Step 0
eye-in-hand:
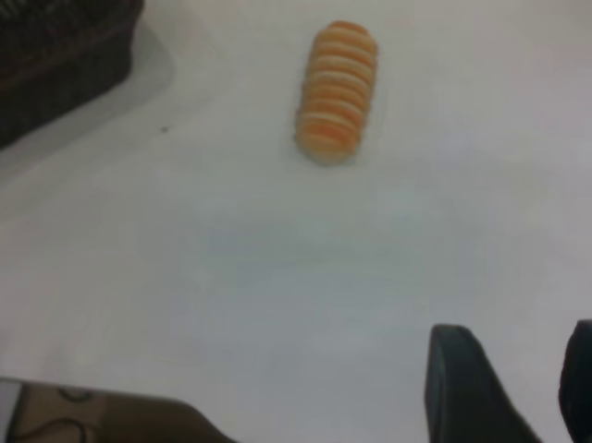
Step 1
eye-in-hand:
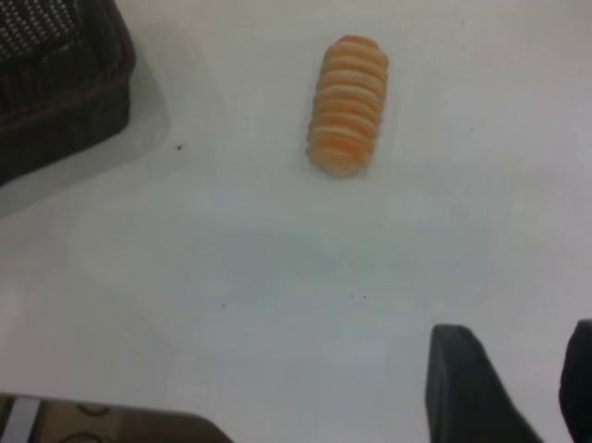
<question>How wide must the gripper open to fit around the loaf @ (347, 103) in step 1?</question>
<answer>Approx. 6.3cm</answer>
